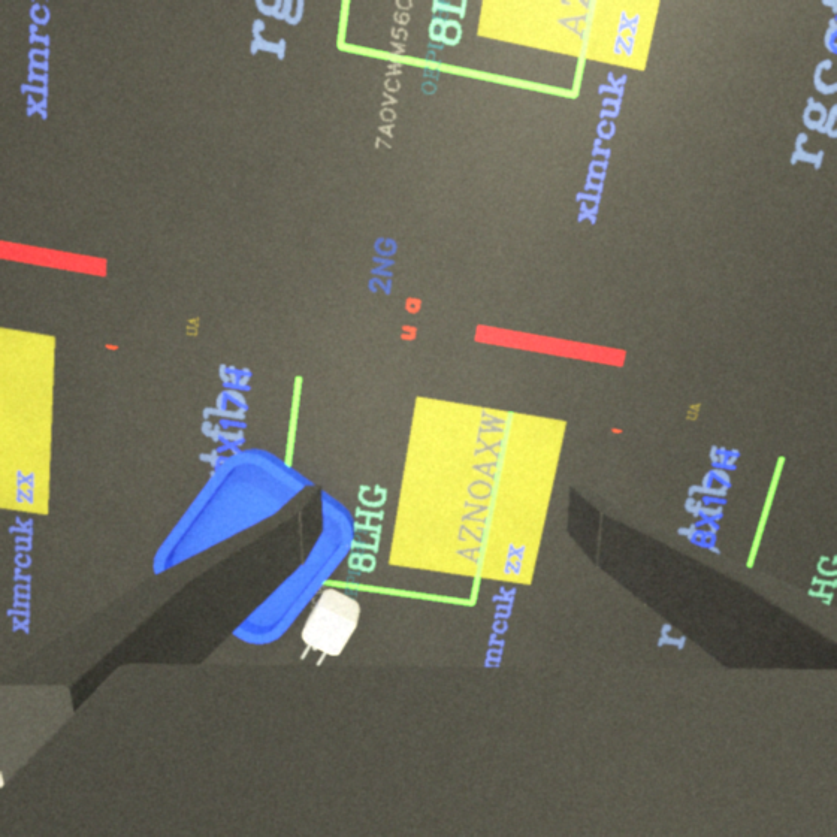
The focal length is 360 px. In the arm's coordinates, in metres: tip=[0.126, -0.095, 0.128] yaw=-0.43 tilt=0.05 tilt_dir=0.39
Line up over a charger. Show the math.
Charger: at (331, 624)
Where the gripper would land: (430, 452)
Gap right in the image ≈ -0.072 m
Gap up in the image ≈ -0.118 m
Image right, in the arm's axes = (cos(yaw), sin(yaw)) = (cos(-0.43), sin(-0.43)) = (0.909, -0.417)
Image up, in the arm's axes = (-sin(yaw), cos(yaw)) = (0.417, 0.909)
Move = gap right × image right + gap up × image up = -0.072 × (0.909, -0.417) + (-0.118) × (0.417, 0.909) = (-0.115, -0.077) m
Target = tip + move = (0.126, -0.095) + (-0.115, -0.077) = (0.011, -0.172) m
Length of the move = √((-0.115)² + (-0.077)²) = 0.138 m
Lined up already (within 0.02 m)? 0.138 ≥ 0.02, so no
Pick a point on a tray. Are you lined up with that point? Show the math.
Tray: at (245, 504)
Where the gripper would land: (430, 452)
Gap right in the image ≈ -0.138 m
Gap up in the image ≈ -0.038 m
Image right, in the arm's axes = (cos(yaw), sin(yaw)) = (cos(-0.43), sin(-0.43)) = (0.909, -0.417)
Image up, in the arm's axes = (-sin(yaw), cos(yaw)) = (0.417, 0.909)
Move = gap right × image right + gap up × image up = -0.138 × (0.909, -0.417) + (-0.038) × (0.417, 0.909) = (-0.141, 0.023) m
Target = tip + move = (0.126, -0.095) + (-0.141, 0.023) = (-0.015, -0.072) m
Length of the move = √((-0.141)² + 0.023²) = 0.143 m
Lined up (within 0.02 m)? 0.143 ≥ 0.02, so no
